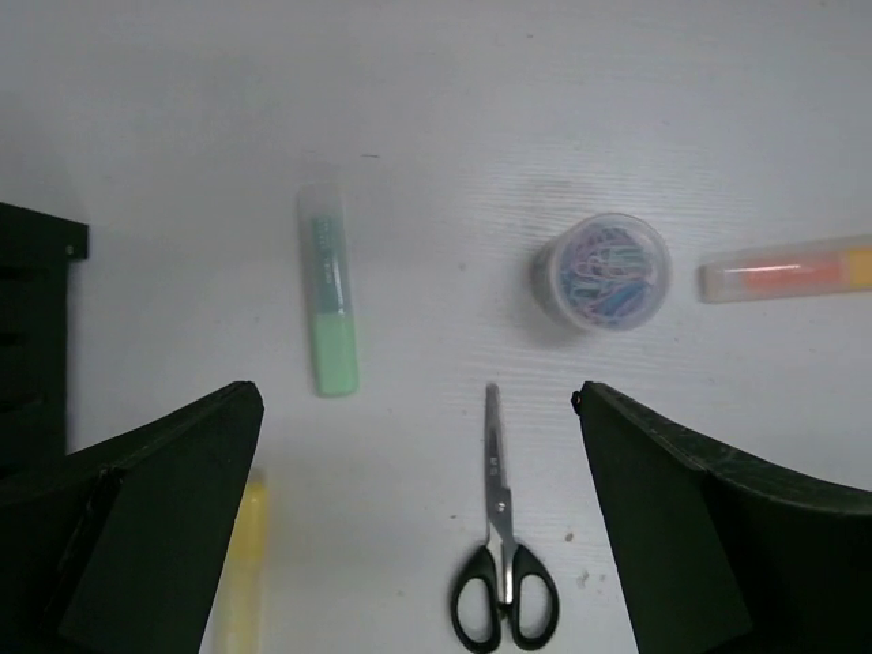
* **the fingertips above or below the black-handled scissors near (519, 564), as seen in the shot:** Above.
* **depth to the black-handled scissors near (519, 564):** 31.1 centimetres.
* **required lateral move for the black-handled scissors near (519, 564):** Right.
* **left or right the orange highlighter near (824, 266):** Right.
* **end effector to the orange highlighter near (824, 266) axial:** 13.5 centimetres.
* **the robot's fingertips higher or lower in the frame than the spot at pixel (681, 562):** Higher.
